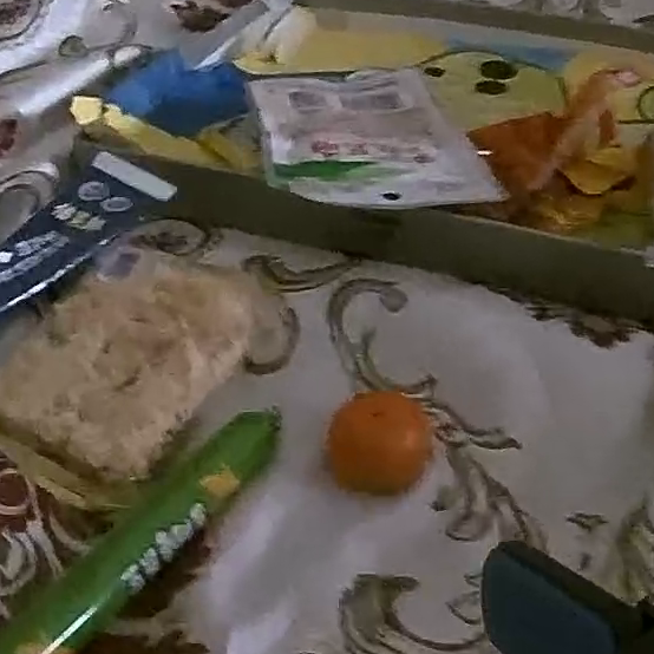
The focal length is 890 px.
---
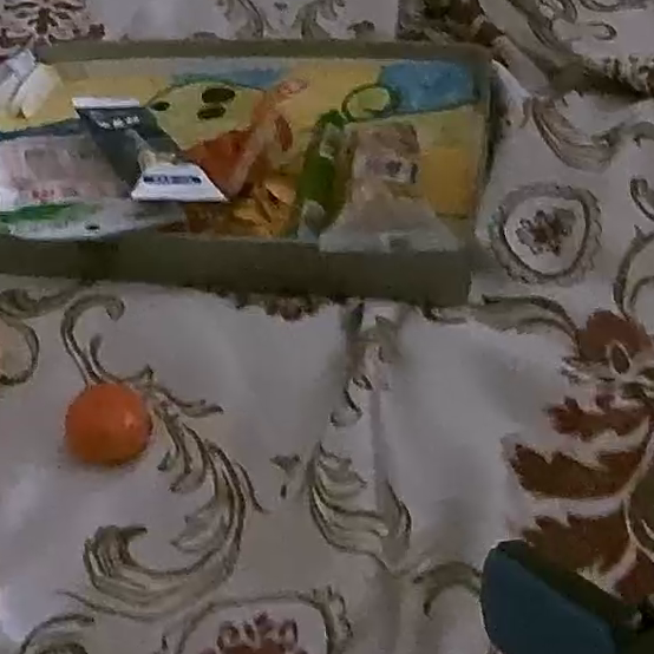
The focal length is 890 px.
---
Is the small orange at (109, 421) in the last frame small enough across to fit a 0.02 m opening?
No
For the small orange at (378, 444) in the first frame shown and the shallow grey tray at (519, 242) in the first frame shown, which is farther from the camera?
the shallow grey tray
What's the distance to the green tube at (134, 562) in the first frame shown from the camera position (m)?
That's 0.261 m.
